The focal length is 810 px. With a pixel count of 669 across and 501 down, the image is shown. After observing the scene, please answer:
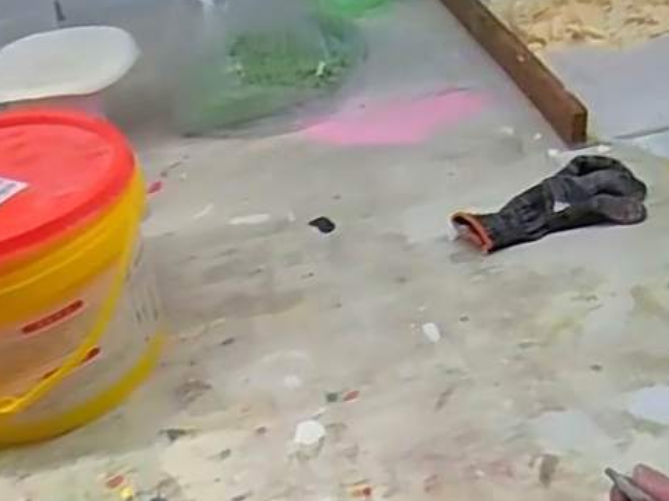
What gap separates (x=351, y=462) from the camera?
0.527m

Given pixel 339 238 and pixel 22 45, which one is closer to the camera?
pixel 339 238

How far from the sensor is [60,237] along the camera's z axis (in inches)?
19.36

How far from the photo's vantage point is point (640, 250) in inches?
26.16

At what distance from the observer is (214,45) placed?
0.841m

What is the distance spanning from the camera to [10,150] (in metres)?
0.599

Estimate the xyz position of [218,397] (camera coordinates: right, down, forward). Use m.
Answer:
(-0.083, 0.106, 0.591)

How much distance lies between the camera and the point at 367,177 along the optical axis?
0.806m

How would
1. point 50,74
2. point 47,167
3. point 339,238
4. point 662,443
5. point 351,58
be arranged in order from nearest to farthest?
point 662,443 < point 47,167 < point 339,238 < point 50,74 < point 351,58

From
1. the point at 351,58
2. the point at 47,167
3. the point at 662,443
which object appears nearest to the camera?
the point at 662,443

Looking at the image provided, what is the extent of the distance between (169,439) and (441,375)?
7.62 inches

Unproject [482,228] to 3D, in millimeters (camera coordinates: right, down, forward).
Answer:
(123, -18, 673)

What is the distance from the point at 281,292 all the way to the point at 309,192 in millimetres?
148

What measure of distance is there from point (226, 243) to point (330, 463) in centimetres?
27.6

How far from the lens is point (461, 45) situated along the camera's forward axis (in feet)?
3.298

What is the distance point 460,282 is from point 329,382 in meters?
0.147

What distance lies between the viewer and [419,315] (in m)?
0.634

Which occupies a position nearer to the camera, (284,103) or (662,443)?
(662,443)

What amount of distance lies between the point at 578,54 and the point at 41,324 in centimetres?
67.7

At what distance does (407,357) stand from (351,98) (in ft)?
1.402

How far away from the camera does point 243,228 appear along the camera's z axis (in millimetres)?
758

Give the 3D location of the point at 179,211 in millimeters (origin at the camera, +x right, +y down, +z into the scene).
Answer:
(-151, -38, 793)

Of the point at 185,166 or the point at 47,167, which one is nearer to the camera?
the point at 47,167
